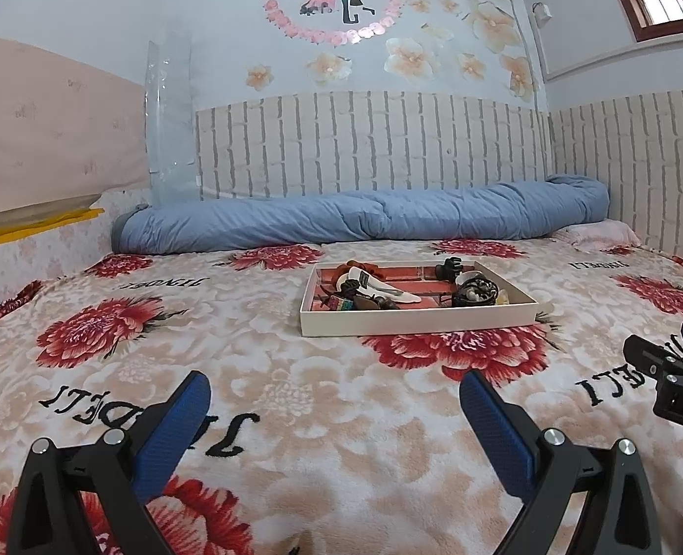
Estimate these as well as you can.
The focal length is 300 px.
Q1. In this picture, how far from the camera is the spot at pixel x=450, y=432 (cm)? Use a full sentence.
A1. The estimated depth of the spot at pixel x=450, y=432 from the camera is 21.0 centimeters.

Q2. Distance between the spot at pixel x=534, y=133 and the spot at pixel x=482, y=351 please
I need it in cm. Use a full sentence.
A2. The distance from the spot at pixel x=534, y=133 to the spot at pixel x=482, y=351 is 152.9 centimeters.

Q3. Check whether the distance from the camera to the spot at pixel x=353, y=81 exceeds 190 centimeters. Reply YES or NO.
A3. NO.

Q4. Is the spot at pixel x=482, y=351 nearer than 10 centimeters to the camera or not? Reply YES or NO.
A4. NO.

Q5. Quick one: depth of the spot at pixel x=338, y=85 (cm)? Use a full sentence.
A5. From the viewpoint of this photo, the spot at pixel x=338, y=85 is 119.1 centimeters away.

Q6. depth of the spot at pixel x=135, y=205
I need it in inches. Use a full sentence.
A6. Relative to the camera, the spot at pixel x=135, y=205 sits at a depth of 42.2 inches.

